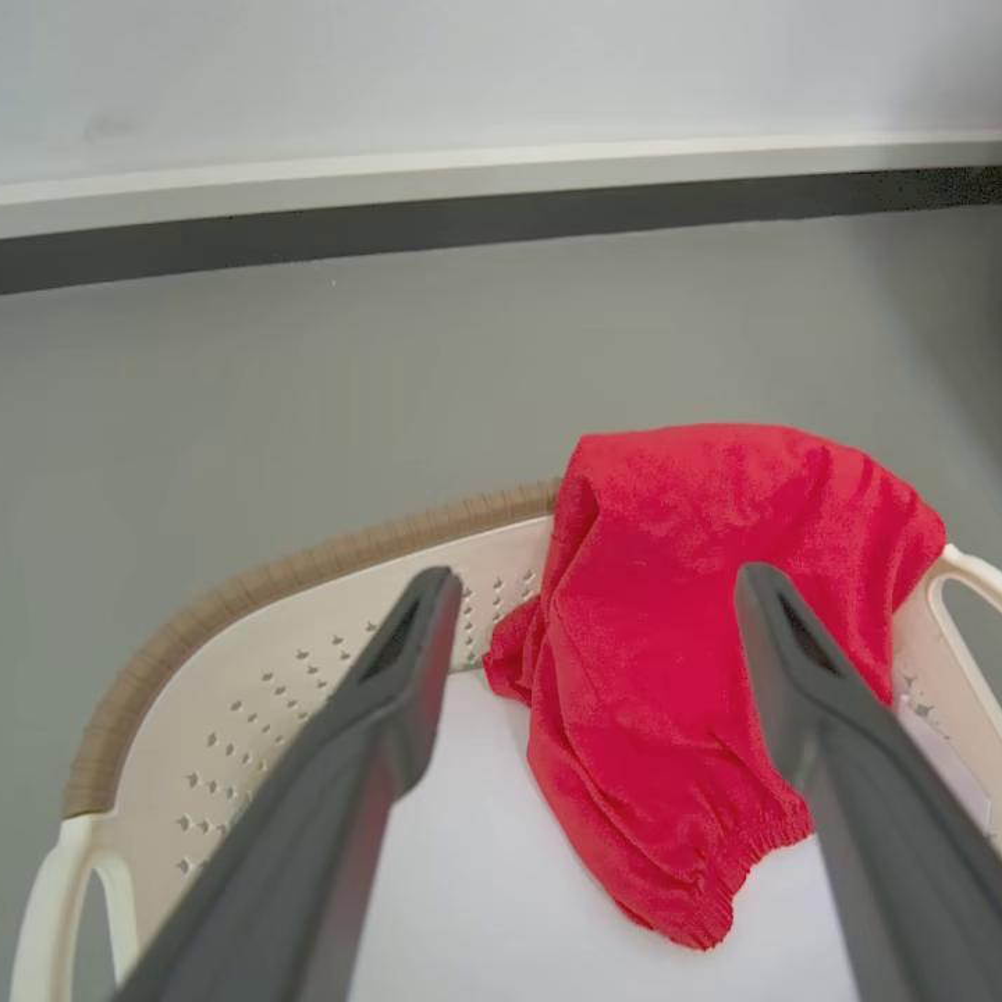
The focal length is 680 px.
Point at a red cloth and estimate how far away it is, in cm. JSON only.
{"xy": [702, 498], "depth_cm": 22.7}
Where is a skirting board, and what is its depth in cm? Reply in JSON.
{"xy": [517, 176], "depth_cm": 44.6}
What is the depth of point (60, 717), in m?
0.314
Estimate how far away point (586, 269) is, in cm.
50.6
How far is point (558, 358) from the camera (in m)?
0.463
